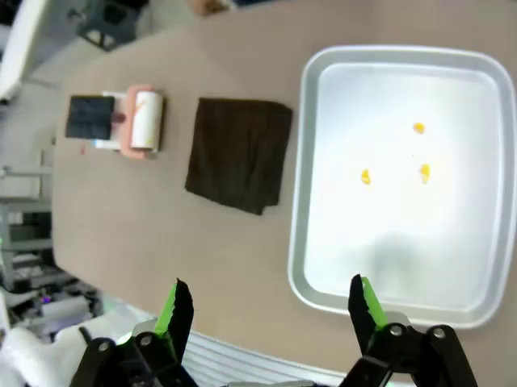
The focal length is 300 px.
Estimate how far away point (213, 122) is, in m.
0.468
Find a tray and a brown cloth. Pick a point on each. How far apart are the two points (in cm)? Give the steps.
Tray: pixel (405, 189), depth ~ 34.9 cm
Brown cloth: pixel (241, 136), depth ~ 44.4 cm
Difference across the image ~ 23.1 cm
Depth difference = 44.4 - 34.9 = 9.5 cm
Straight-line distance = sqrt(difference across the image**2 + depth difference**2) = sqrt(23.1**2 + 9.5**2) = 25.0 cm
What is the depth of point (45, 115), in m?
2.368
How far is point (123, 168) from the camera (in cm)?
57.8
